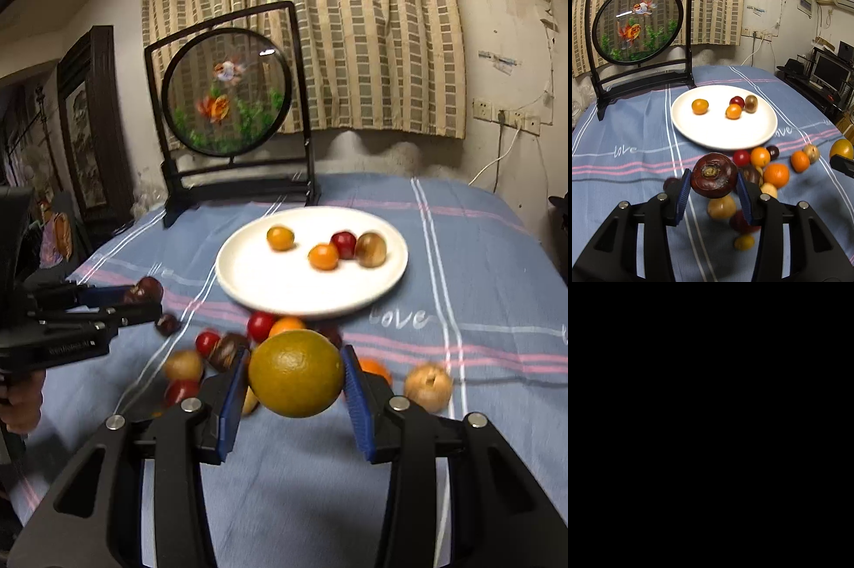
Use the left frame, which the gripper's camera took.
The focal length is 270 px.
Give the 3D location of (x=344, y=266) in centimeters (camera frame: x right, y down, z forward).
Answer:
(7.9, -2.3, 35.0)

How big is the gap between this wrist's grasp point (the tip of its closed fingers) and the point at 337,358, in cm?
3.2

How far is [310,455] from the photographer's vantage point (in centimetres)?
17.4

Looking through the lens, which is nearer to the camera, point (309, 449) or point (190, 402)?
point (190, 402)

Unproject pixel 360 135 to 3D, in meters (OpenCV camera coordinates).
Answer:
(0.311, -0.613, 0.952)

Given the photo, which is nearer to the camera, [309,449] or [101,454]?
[101,454]

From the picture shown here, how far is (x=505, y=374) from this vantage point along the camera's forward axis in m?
0.170

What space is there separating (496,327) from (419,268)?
0.133 meters

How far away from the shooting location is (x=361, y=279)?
0.324 meters

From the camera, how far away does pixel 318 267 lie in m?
0.340

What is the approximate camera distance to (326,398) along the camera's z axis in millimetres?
94

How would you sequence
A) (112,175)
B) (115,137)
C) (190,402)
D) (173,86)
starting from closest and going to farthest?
(190,402) → (173,86) → (115,137) → (112,175)

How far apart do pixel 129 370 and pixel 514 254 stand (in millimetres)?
553

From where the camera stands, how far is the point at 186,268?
0.414 metres

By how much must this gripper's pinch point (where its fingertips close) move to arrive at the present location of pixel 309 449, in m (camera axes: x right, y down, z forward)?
(0.011, 0.090, 0.050)

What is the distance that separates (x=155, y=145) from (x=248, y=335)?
150.6 cm

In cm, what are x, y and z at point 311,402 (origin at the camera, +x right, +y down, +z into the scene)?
(1.0, 4.4, 9.3)

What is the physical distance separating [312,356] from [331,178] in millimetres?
617

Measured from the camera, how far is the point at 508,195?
809mm

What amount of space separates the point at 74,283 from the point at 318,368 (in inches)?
8.68

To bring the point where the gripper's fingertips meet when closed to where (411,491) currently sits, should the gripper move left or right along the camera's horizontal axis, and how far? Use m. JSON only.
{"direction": "right", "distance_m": 0.019}

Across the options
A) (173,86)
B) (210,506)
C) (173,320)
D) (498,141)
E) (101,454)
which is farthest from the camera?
(498,141)

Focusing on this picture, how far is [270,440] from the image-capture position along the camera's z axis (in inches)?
7.45

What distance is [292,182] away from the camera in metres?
0.524

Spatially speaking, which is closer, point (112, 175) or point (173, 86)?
point (173, 86)

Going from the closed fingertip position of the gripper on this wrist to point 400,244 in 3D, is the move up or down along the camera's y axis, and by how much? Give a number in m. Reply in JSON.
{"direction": "up", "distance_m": 0.089}

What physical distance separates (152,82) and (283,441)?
701mm
